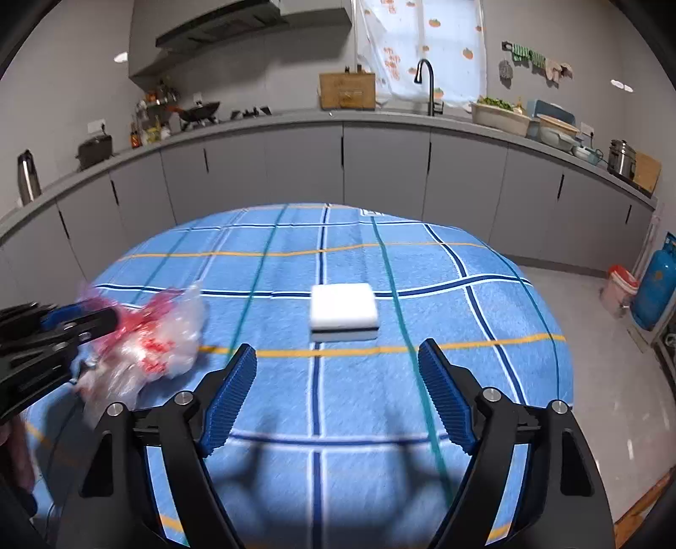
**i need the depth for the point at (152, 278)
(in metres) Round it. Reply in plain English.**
0.29m from the camera.

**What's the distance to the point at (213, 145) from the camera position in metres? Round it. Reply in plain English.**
The depth is 1.27m.

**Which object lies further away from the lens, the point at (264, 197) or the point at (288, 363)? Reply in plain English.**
The point at (264, 197) lies farther out.

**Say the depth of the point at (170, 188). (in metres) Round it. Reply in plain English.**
Its depth is about 1.48m.

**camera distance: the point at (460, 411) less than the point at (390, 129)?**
yes

